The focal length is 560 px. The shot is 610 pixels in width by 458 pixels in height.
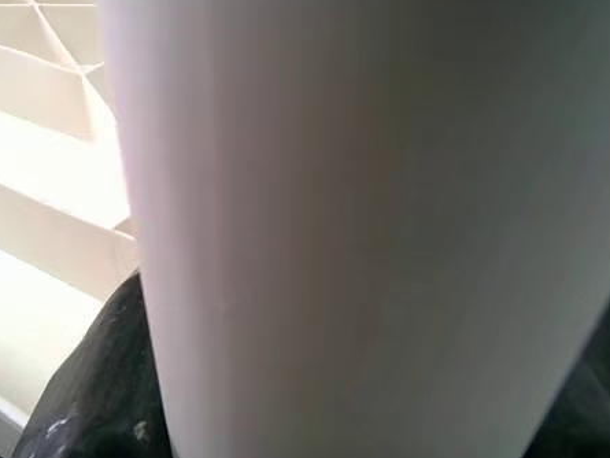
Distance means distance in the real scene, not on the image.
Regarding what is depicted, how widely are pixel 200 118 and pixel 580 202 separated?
0.034 meters

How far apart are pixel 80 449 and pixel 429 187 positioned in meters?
0.042

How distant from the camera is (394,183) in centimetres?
4.6

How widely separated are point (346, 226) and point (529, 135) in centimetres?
1.6

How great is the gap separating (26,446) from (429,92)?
2.10 inches

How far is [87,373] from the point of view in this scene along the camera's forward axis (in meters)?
0.060

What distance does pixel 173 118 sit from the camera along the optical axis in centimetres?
4.8

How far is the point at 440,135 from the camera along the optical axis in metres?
0.044

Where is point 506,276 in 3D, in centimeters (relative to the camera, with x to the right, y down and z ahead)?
(1.8, 0.4, 5.2)

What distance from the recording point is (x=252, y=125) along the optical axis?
0.045 meters

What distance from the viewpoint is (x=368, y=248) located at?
0.050m

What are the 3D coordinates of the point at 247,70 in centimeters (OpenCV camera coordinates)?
(-0.5, -1.2, 4.3)

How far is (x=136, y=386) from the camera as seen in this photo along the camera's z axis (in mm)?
59

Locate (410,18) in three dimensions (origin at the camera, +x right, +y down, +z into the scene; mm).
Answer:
(8, -15, 40)

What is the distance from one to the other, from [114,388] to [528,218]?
0.045 m

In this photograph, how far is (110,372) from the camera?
0.196 ft

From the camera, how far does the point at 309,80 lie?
0.139 ft

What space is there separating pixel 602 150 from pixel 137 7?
0.134 ft
